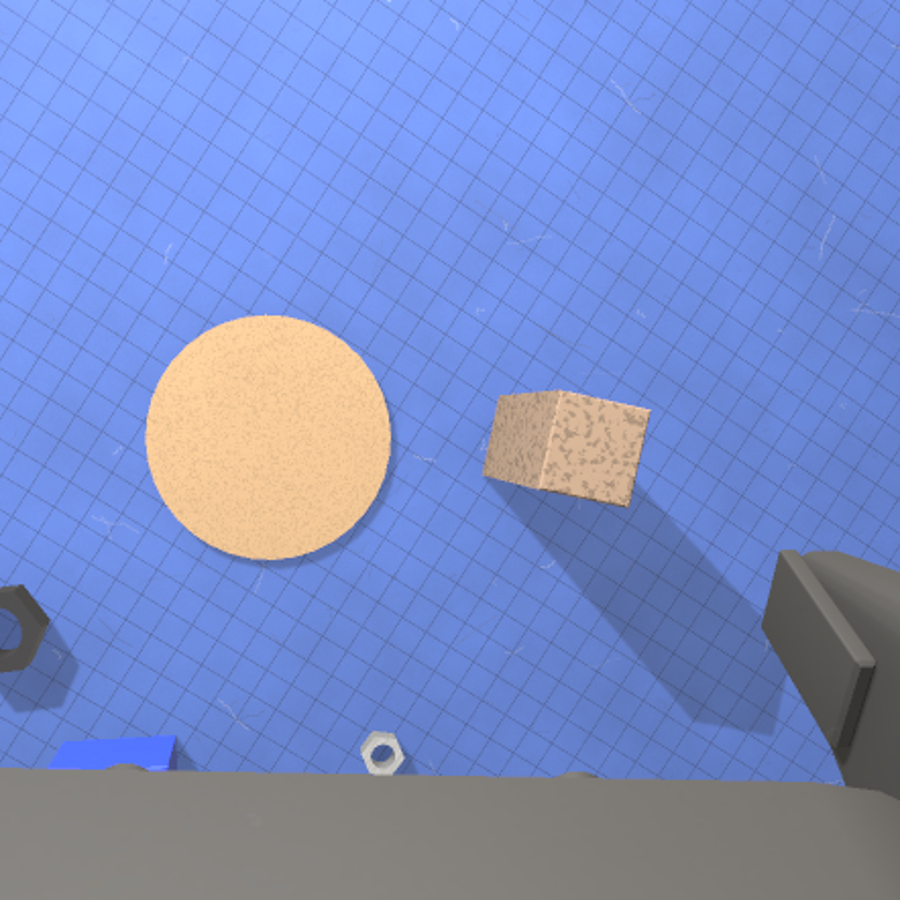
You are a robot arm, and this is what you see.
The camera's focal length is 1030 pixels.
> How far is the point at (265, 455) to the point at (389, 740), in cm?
13
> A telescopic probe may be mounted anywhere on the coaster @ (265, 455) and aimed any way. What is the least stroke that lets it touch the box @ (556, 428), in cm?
4
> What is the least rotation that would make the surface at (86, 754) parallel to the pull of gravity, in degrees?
0
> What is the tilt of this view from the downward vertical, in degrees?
11
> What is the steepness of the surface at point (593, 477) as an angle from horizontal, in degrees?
0
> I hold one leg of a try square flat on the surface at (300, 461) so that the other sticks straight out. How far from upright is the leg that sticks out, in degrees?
0
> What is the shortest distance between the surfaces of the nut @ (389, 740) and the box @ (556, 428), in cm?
12
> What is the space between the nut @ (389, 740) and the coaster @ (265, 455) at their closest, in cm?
8
